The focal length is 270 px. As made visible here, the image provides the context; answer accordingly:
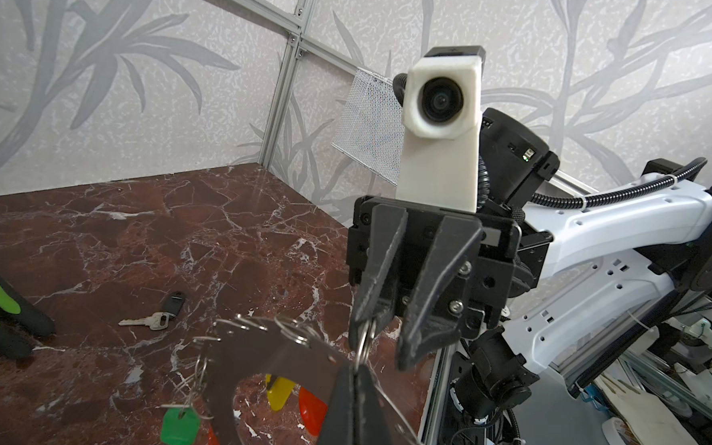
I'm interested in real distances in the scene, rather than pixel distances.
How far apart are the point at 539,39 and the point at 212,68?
0.710 m

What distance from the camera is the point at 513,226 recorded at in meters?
0.156

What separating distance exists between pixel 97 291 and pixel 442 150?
18.52 inches

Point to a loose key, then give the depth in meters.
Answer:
(145, 320), 0.359 meters

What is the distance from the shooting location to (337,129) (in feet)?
2.421

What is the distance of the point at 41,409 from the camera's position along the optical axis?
258mm

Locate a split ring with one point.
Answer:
(364, 342)

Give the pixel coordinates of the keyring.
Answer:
(262, 350)

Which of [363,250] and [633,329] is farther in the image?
[633,329]

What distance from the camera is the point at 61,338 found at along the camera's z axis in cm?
30.8

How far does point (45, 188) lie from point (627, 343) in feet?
3.890

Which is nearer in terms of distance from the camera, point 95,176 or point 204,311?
point 204,311

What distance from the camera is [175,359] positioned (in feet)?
1.117

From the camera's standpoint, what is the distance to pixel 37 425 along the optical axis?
0.249m

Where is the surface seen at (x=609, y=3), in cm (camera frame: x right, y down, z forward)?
(46.7, -37.7, 50.9)

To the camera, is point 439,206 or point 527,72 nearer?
point 439,206

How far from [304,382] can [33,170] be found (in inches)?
25.00

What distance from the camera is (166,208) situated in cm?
54.2

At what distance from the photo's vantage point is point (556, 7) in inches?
21.25

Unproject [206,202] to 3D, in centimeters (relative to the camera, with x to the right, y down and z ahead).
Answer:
(-33.9, -4.1, 61.1)
